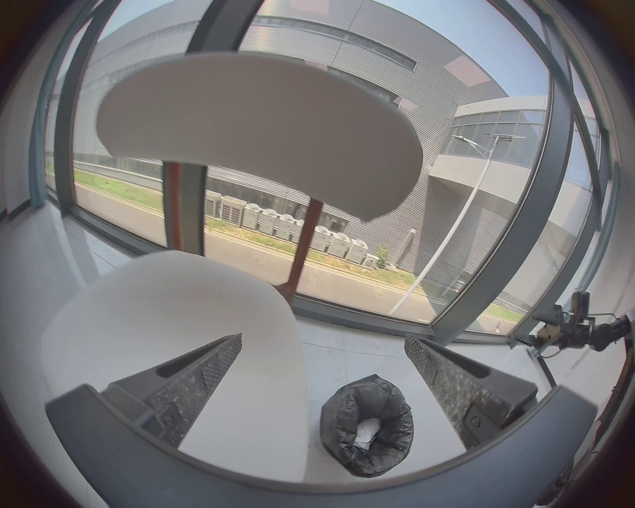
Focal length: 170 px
**Which is closer: the spot at pixel x=254, y=264, the spot at pixel x=274, y=219?**
the spot at pixel x=274, y=219

**Looking at this photo, would you say the spot at pixel x=182, y=305 is nearer to the camera than the spot at pixel x=420, y=269? Answer yes or no.**
yes

**In this picture, how far from the camera is the spot at pixel x=419, y=152? [m]**
~0.152 meters

**Please compute the straight-line distance between the spot at pixel x=274, y=219 and the spot at pixel x=254, y=264. [m]**
~0.252 meters

**What distance is the spot at pixel x=381, y=398 from the camera at? [m]**
~0.346 meters

**Give me the depth of the spot at pixel x=454, y=233. [m]**
~0.670 meters

**Compute the norm of the vector from the spot at pixel x=420, y=269 to the spot at pixel x=381, y=398. [m]**
~0.616 meters

**I need the actual distance from the spot at pixel x=419, y=152 to the spot at pixel x=454, y=233, not the on-screen one. [m]**
~0.739 meters

